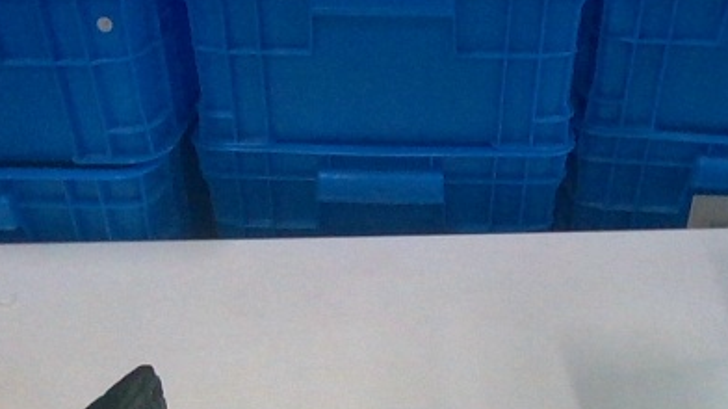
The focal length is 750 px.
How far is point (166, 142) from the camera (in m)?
0.587
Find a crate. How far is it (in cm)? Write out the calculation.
Position in the image: (422, 39)
Opposite edges: (190, 9), (580, 9)
Span in the image = 580 − 190 = 390 px
Physical span ≈ 28.9 cm
Depth = focal length × physical span / span in the image = 750 × 28.9 / 390 = 55.6 cm
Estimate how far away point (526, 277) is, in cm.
54.8
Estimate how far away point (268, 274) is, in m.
0.549
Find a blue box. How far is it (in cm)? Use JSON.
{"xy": [706, 38], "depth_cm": 60.5}
